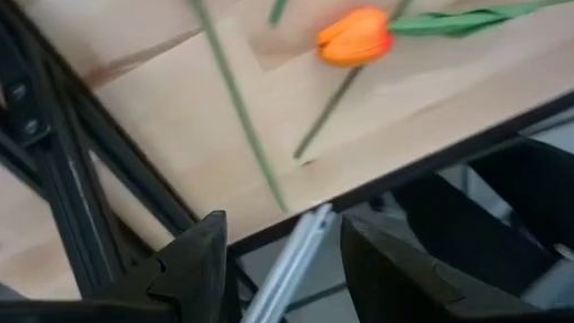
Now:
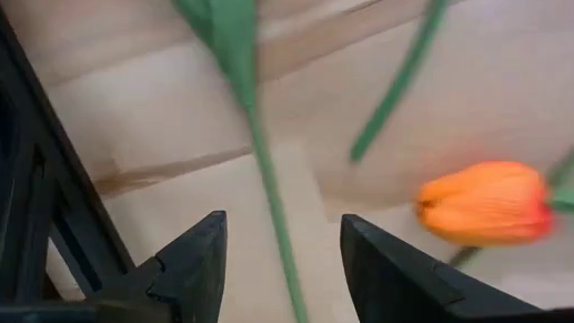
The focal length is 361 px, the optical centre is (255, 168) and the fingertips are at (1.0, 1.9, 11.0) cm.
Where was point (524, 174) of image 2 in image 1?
[376, 15]
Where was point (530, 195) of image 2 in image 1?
[380, 27]
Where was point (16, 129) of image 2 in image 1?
[23, 41]
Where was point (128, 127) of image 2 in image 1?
[103, 27]
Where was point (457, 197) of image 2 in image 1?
[339, 36]
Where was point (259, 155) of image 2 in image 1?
[208, 31]
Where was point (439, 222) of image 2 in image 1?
[331, 54]
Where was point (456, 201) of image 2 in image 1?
[339, 39]
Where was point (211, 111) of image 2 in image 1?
[167, 3]
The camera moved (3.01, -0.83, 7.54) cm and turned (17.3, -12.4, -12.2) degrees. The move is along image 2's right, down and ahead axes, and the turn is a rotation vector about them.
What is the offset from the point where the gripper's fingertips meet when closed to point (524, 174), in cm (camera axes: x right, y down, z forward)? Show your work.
Match in image 1: (376, 15)
Lens distortion: small
Without the rotation = (376, 15) rotated by (-17.3, 12.4, 12.2) degrees = (479, 160)
Disparity in x = 479 - 524 = -45 px
Pixels from centre = 479 - 255 = 224 px
Depth = (focal length * move right - pixels from centre * move ahead) / disparity = (361 * 3.01 - 224 * 7.54) / (-45) = (1086.61 - 1688.96) / (-45) = -602.35 / (-45) = 13.4 cm
Right of the camera: about 10.2 cm
Down from the camera: about 0.2 cm
From the fingertips = (right, down, depth) - fingertips = (10.2, 0.2, 13.4) - (1.0, 1.9, 11.0) = (9.2, -1.7, 2.4) cm
Between the fingers? no
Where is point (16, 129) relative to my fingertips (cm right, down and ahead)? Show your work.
Match in image 1: (23, 41)
Lens distortion: small
Without the rotation = (23, 41) rotated by (-17.3, 12.4, 12.2) degrees = (148, 130)
Disparity in x = 148 - 16 = 132 px
Pixels from centre = 148 - 255 = -107 px
Depth = (focal length * move right - pixels from centre * move ahead) / disparity = (361 * 3.01 - (-107) * 7.54) / 132 = (1086.61 - (-806.78)) / 132 = 1893.39 / 132 = 14.3 cm
Right of the camera: about -9.6 cm
Down from the camera: about -1.6 cm
From the fingertips = (right, down, depth) - fingertips = (-9.6, -1.6, 14.3) - (1.0, 1.9, 11.0) = (-10.6, -3.5, 3.3) cm
Between the fingers? no
